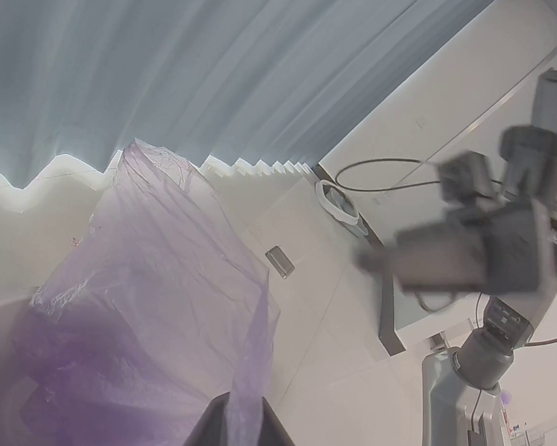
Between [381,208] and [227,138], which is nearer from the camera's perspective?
[227,138]

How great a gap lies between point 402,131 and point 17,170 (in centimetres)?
221.8

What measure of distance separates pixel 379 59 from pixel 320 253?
3.397 ft

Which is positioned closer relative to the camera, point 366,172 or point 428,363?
point 428,363

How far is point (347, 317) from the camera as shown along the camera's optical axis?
1054 mm

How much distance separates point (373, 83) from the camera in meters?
1.383

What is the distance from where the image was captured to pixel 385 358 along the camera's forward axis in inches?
42.41

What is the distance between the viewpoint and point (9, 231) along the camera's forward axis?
312 mm

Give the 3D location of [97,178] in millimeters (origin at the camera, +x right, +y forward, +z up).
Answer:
(-485, 573, 141)

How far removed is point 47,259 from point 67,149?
30.0 centimetres

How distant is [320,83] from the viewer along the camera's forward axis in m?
1.045

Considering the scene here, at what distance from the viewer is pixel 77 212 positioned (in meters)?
0.462

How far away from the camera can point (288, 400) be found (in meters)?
0.568

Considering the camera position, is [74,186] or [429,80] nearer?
[74,186]

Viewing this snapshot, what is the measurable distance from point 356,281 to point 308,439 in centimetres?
95.1

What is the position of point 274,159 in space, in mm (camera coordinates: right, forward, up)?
(-18, 1443, 366)

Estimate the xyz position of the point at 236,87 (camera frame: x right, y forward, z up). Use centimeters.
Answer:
(-11.6, 74.3, 42.9)

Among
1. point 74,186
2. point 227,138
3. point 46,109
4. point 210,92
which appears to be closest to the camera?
point 46,109

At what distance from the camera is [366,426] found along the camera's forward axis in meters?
0.697

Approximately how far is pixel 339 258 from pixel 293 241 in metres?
0.381

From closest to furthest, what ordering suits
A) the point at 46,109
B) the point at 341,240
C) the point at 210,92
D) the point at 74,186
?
the point at 46,109, the point at 74,186, the point at 210,92, the point at 341,240

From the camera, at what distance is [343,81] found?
3.736ft

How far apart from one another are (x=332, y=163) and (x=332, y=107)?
815 mm
